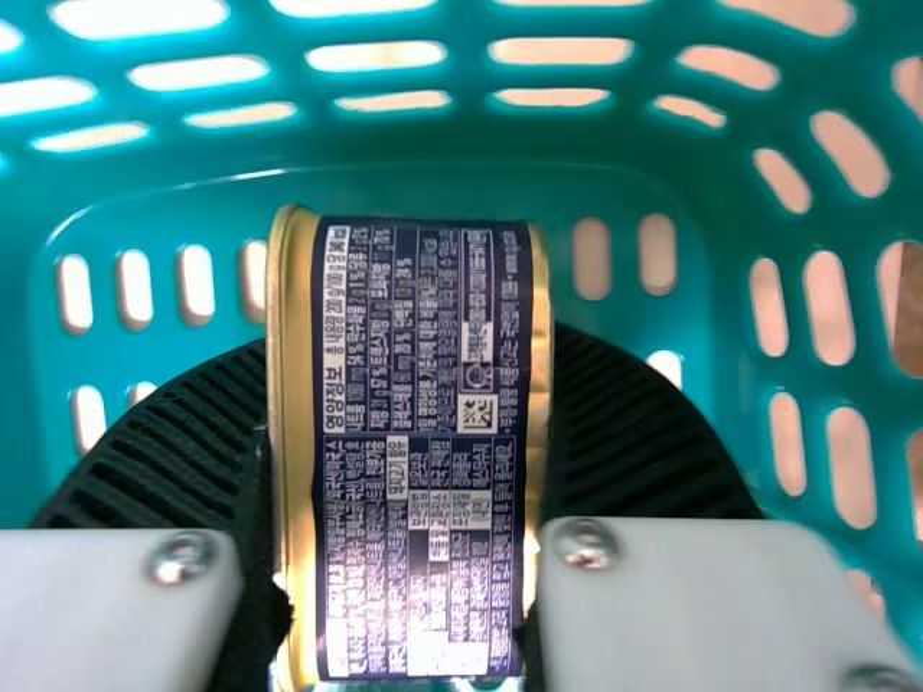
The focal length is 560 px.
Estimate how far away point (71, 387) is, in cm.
16.4
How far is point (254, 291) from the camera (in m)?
0.160
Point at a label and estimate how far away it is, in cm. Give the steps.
Position in the image: (421, 303)
Edge pixels: (316, 449), (524, 449)
Size in the image = 524 − 316 = 208 px
Real size ≈ 3.6 cm
Distance from the camera = focal length × real size / size in the image = 560 × 3.6 / 208 = 9.7 cm
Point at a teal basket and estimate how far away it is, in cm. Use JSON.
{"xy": [752, 193], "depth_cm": 14.6}
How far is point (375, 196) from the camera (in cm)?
15.7
